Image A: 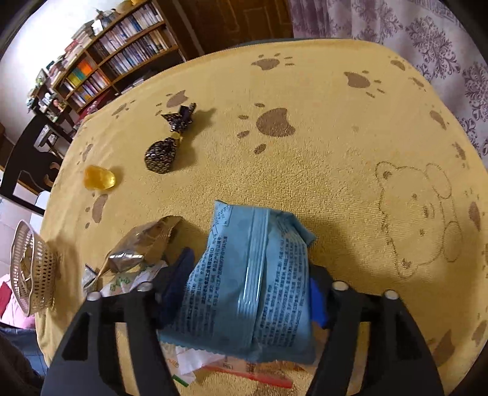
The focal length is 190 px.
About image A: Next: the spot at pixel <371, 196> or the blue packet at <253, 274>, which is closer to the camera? The blue packet at <253, 274> is in front.
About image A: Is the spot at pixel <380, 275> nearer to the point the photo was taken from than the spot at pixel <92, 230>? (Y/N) Y
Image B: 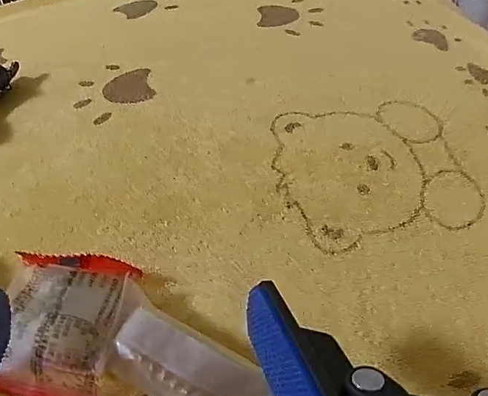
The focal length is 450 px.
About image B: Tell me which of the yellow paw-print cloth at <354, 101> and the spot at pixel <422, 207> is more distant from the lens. That's the yellow paw-print cloth at <354, 101>.
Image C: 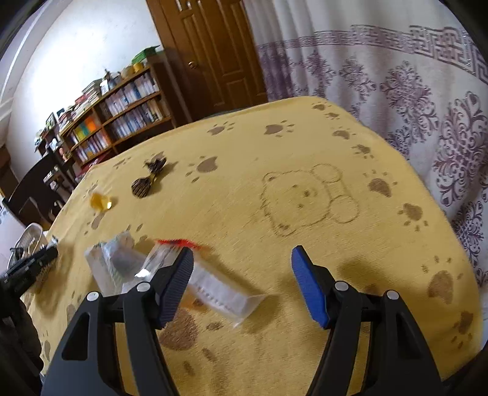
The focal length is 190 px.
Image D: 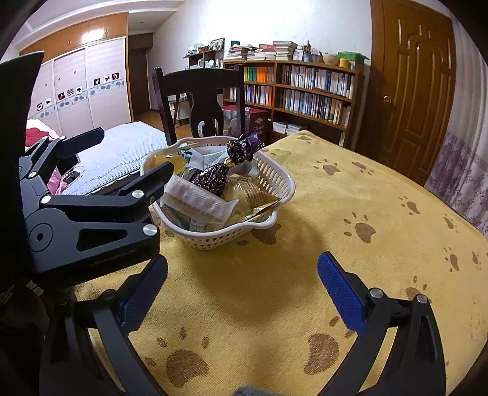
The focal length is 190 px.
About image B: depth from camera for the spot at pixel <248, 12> Its depth is about 35.7cm.
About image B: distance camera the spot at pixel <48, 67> The camera is 32.5cm from the spot at pixel <48, 67>.
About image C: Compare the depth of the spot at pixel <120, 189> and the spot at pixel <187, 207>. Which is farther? The spot at pixel <120, 189> is farther.
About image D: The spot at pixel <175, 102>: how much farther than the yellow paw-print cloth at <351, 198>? Approximately 269.9cm.
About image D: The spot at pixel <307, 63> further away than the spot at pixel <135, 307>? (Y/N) Y
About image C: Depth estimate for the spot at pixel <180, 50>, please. About 117.3cm from the camera.
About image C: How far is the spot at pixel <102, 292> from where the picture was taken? That's 14.3cm.
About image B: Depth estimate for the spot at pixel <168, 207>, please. Maybe 21.6cm.
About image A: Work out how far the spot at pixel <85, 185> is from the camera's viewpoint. I'd say 18.6cm.
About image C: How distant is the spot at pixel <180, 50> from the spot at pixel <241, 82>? I'd say 64.3cm.
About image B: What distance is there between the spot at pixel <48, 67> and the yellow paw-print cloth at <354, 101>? ~23.3cm
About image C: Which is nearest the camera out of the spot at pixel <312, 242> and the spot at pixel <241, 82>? The spot at pixel <312, 242> is closer to the camera.
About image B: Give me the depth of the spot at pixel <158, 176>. Roughly 23.1cm.
